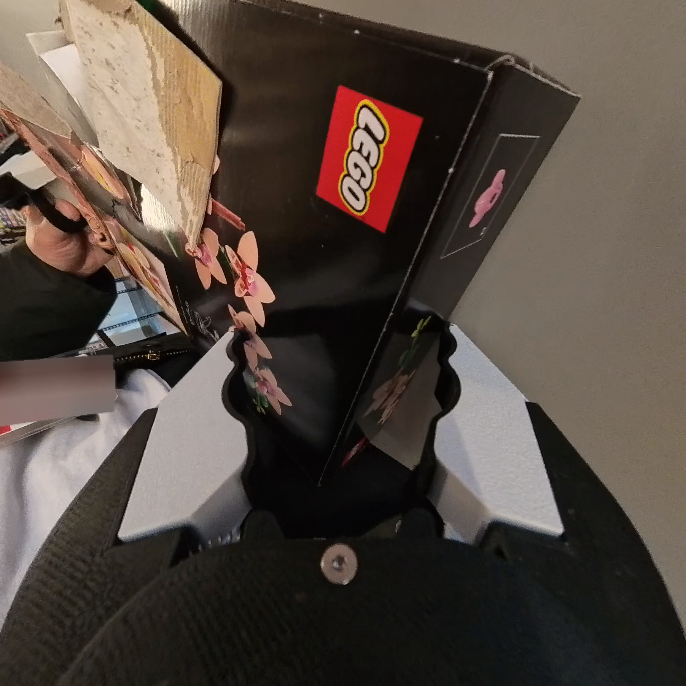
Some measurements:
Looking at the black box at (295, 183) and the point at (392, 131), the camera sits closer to the point at (392, 131).
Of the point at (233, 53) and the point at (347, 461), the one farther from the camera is the point at (347, 461).
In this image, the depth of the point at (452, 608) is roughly 4 centimetres.
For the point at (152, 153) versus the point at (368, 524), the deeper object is the point at (368, 524).
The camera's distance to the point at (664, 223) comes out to 9 centimetres.
